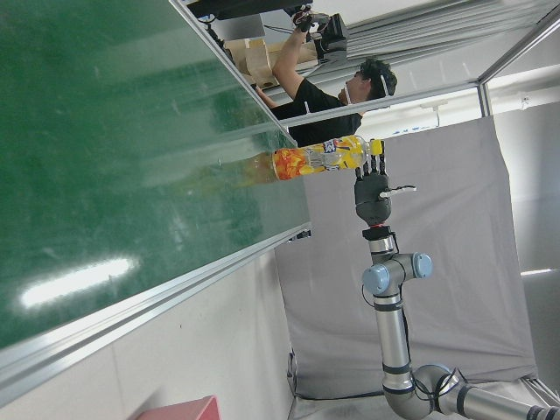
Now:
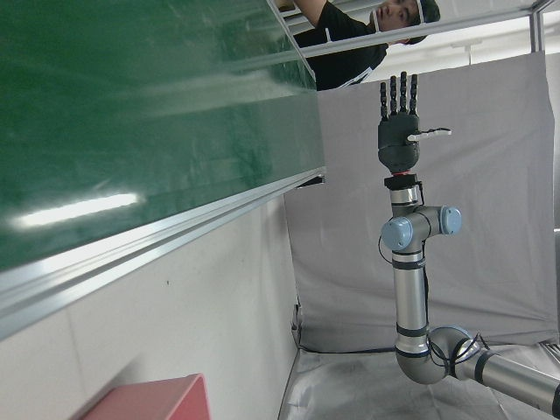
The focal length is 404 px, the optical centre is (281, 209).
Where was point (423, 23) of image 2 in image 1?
[387, 95]
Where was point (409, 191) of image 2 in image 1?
[385, 240]
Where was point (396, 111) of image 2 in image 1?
[368, 172]
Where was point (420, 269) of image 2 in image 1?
[399, 310]
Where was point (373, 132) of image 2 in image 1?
[350, 191]
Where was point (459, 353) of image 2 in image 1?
[441, 387]
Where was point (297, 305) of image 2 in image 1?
[292, 354]
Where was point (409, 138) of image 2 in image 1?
[381, 195]
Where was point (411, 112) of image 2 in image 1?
[381, 172]
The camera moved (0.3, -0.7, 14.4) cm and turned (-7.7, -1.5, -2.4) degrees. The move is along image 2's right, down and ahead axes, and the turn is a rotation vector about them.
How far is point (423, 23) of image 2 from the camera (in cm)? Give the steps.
Match in image 1: (387, 95)
Lens distortion: small
Corrected for the turn = (387, 95) rotated by (7.7, 1.5, 2.4) degrees = (410, 38)
Parallax in y = 38 - 23 = 15 px
Pixels from centre = 38 - 209 = -171 px
Depth = (focal length * move down - pixels from centre * move ahead) / parallax = (404 * (-0.7) - (-171) * 14.4) / 15 = (-282.8 - (-2462.4)) / 15 = 2179.6 / 15 = 145.3 cm
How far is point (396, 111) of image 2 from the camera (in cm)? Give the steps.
Match in image 1: (368, 172)
Lens distortion: small
Corrected for the turn = (368, 172) rotated by (7.7, 1.5, 2.4) degrees = (384, 120)
Parallax in x = 384 - 396 = -12 px
Pixels from centre = 384 - 281 = 103 px
Depth = (focal length * move right - pixels from centre * move ahead) / parallax = (404 * 0.3 - 103 * 14.4) / (-12) = (121.2 - 1483.2) / (-12) = -1362 / (-12) = 113.5 cm
